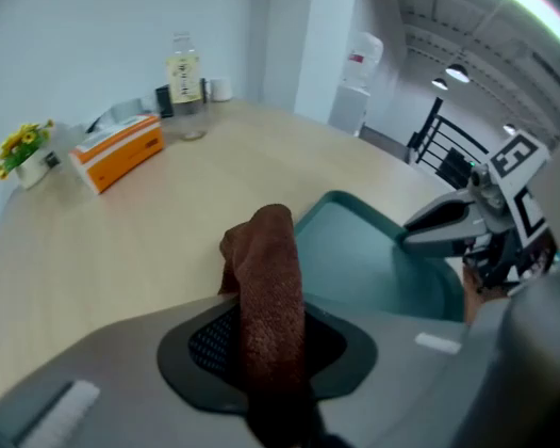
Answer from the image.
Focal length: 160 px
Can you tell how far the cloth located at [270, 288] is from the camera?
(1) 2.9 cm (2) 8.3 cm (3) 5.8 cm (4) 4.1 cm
2
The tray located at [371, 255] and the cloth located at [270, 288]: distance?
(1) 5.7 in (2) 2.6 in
1
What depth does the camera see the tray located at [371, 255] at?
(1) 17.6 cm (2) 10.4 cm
1
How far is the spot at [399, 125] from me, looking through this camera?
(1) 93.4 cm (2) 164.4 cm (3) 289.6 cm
3
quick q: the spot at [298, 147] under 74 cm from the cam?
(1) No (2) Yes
2
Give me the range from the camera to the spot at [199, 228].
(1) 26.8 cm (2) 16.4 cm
2
